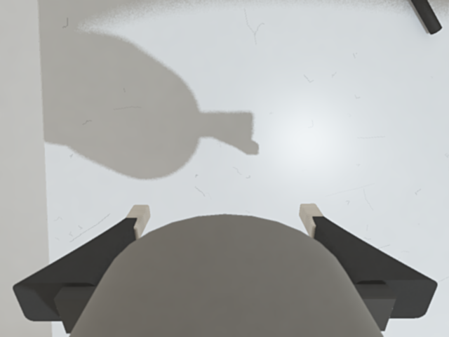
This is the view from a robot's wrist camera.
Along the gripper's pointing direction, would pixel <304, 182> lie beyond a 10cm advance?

no

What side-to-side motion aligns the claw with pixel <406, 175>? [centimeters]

right: 15.3

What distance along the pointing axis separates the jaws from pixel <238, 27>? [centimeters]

6.1

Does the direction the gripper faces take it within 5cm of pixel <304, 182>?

no

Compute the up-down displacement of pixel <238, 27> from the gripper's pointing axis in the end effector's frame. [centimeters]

up: 10.2

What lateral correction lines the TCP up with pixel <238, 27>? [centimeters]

right: 0.9

